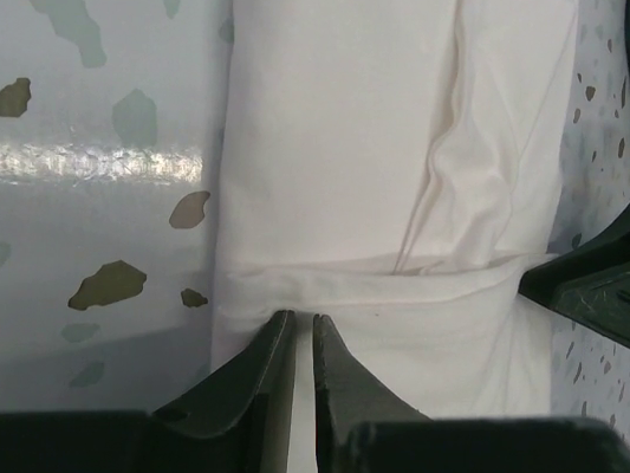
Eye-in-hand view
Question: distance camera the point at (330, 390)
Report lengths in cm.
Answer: 8.4 cm

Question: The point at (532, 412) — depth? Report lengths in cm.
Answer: 27.0 cm

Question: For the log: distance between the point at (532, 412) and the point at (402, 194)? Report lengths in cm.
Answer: 18.1 cm

